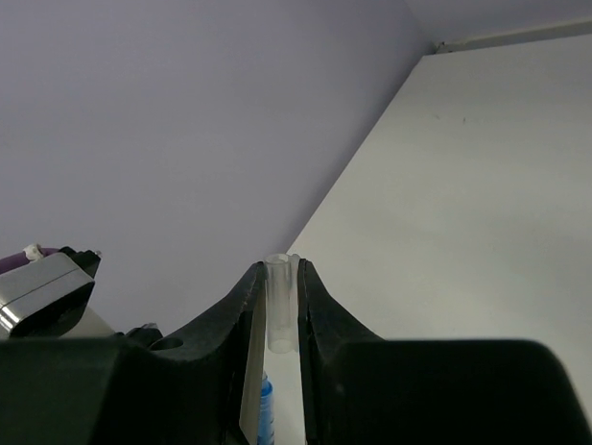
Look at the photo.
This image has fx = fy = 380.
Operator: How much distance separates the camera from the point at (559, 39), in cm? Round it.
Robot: Around 48 cm
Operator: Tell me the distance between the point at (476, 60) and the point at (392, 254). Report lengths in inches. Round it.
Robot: Around 13 in
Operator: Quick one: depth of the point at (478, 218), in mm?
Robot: Around 429 mm
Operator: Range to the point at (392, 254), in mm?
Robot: Around 493 mm
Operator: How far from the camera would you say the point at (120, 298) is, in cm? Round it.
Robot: Around 60 cm
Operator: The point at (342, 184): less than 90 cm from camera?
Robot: Yes
